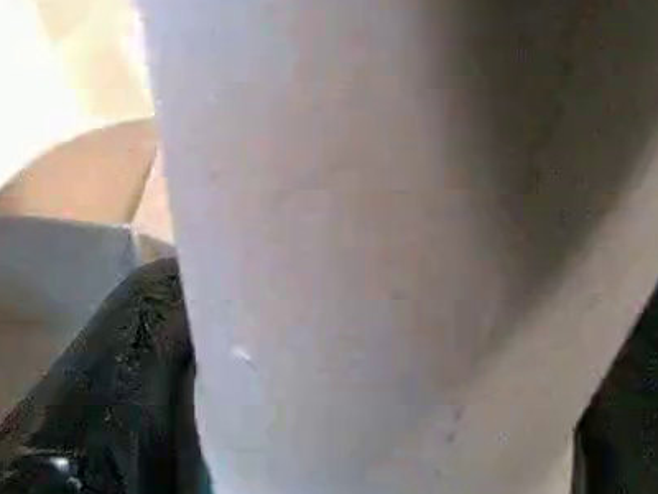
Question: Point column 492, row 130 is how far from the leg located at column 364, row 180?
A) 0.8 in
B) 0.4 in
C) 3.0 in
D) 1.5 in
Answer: B

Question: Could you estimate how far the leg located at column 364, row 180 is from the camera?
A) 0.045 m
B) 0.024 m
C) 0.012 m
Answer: A

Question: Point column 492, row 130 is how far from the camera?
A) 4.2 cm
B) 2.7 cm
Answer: A

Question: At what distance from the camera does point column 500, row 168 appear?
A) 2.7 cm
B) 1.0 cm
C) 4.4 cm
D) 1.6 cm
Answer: C

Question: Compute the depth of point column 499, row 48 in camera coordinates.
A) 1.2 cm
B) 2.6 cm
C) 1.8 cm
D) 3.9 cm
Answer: D

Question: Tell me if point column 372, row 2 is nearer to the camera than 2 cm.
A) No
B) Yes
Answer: A

